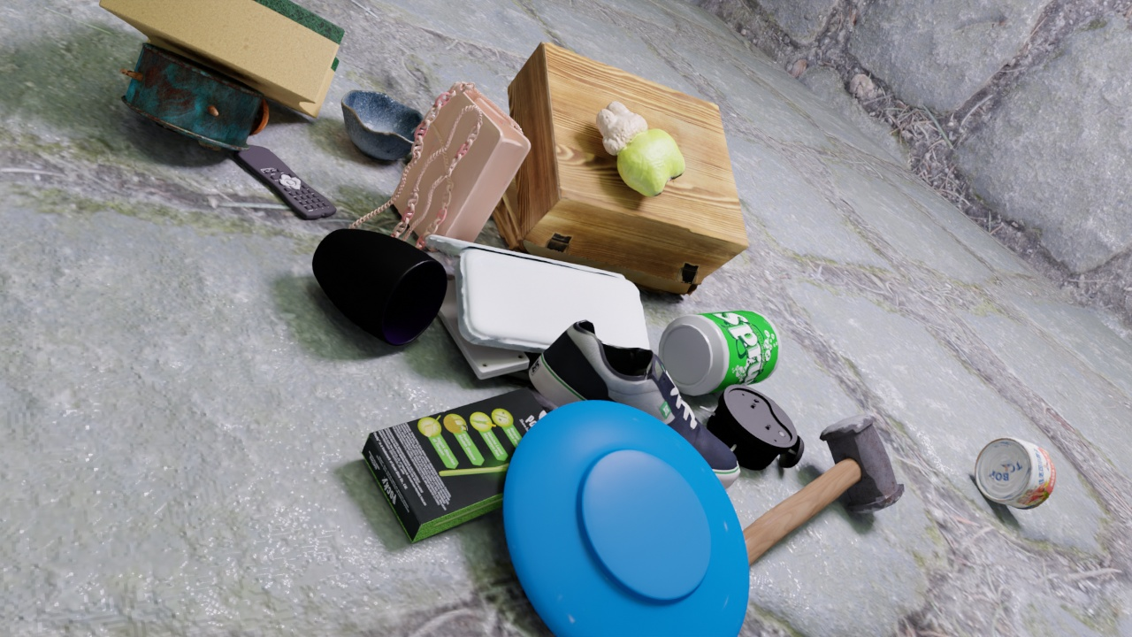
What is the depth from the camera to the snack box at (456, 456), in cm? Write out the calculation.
Edge pixels: (374, 480), (552, 408)
Real size across the view ~ 14.6 cm
Size in pixels = sqrt((552 - 374)**2 + (480 - 408)**2) = 192 px
Focal length ~ 810 px
Distance from the camera = focal length * real size / size in pixels = 810 * 14.6 / 192 = 61.6 cm
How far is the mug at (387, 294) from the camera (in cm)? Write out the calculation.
Edge pixels: (318, 243), (437, 315)
Real size across the view ~ 12.4 cm
Size in pixels = sqrt((437 - 318)**2 + (315 - 243)**2) = 139 px
Distance from the camera = focal length * real size / size in pixels = 810 * 12.4 / 139 = 72.3 cm
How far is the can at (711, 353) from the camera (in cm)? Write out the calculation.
Edge pixels: (657, 352), (779, 352)
Real size across the view ~ 13.6 cm
Size in pixels = 779 - 657 = 122 px
Distance from the camera = focal length * real size / size in pixels = 810 * 13.6 / 122 = 90.3 cm
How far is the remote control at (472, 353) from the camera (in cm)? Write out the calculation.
Edge pixels: (448, 281), (529, 364)
Real size across the view ~ 11.1 cm
Size in pixels = sqrt((529 - 448)**2 + (364 - 281)**2) = 116 px
Distance from the camera = focal length * real size / size in pixels = 810 * 11.1 / 116 = 77.5 cm
